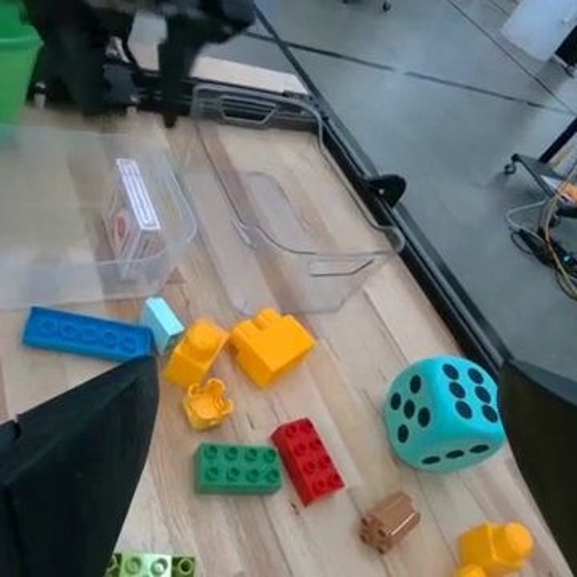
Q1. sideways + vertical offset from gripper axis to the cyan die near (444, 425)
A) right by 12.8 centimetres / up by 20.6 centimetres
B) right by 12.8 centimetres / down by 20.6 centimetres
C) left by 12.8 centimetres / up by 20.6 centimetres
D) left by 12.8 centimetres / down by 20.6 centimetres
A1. B

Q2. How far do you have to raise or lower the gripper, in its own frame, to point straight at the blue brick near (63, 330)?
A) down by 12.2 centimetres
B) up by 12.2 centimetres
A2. A

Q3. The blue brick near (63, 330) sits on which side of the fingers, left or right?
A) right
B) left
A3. B

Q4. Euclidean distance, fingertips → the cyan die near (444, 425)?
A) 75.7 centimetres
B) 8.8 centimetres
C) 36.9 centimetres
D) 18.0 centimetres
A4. C

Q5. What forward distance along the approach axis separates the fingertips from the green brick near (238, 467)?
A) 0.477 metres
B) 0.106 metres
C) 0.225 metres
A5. C

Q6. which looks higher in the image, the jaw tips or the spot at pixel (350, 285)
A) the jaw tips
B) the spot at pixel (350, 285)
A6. B

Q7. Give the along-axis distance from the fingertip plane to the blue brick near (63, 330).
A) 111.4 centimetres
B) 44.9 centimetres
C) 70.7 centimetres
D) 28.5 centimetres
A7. D

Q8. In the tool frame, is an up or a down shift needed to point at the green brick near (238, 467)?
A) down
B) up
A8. A

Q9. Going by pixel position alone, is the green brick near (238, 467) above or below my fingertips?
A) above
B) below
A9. B

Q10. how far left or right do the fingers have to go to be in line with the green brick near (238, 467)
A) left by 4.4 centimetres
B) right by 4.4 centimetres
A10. A

